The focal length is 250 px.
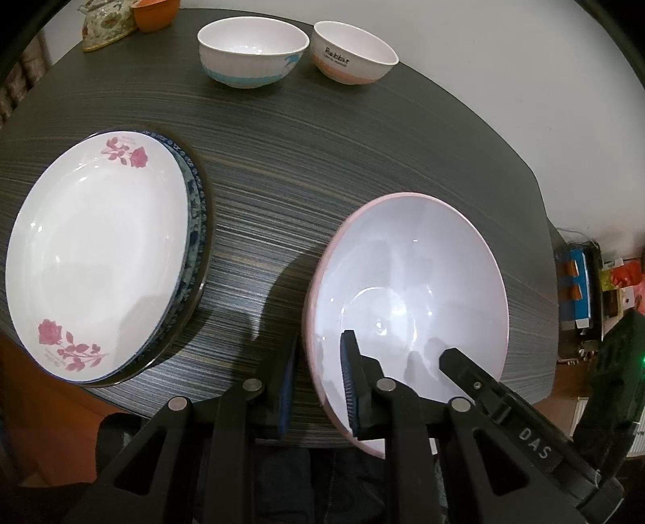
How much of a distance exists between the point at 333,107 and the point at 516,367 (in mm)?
441

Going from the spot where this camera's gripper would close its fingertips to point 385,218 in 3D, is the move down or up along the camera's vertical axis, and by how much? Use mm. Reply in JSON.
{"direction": "up", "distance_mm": 70}

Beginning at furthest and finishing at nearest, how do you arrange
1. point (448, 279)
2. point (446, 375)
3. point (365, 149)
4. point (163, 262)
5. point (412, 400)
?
point (365, 149)
point (448, 279)
point (446, 375)
point (163, 262)
point (412, 400)

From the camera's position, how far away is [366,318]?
184mm

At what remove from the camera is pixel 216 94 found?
7.51 inches

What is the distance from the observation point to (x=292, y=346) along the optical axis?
103 millimetres

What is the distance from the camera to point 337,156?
221 millimetres

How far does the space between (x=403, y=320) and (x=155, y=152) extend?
224mm

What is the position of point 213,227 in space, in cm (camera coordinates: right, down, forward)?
(-6.3, -2.7, 13.2)

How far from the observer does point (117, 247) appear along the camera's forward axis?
11.8cm

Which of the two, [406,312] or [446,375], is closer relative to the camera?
[446,375]

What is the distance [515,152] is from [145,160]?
75.7cm

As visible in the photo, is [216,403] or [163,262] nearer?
[216,403]

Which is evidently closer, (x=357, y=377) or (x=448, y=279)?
(x=357, y=377)

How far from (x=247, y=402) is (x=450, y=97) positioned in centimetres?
58.1

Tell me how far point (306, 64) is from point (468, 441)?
1.255 feet

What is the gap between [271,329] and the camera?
17.0 centimetres

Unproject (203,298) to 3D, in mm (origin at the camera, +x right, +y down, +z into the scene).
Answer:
(-81, 17, 156)

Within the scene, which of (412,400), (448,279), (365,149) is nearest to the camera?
(412,400)

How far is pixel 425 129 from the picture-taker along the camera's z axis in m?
0.290

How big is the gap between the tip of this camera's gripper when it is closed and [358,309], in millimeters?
59

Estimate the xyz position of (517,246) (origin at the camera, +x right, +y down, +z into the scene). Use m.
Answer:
(0.333, -0.046, 0.327)

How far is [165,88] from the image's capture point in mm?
171

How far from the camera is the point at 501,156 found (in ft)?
1.285

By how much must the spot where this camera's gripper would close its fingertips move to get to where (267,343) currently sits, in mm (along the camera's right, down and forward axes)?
(-38, 14, 36)

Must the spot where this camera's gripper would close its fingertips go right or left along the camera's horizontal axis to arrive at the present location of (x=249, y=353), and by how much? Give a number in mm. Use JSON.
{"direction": "left", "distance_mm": 50}

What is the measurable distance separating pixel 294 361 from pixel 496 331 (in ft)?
0.504
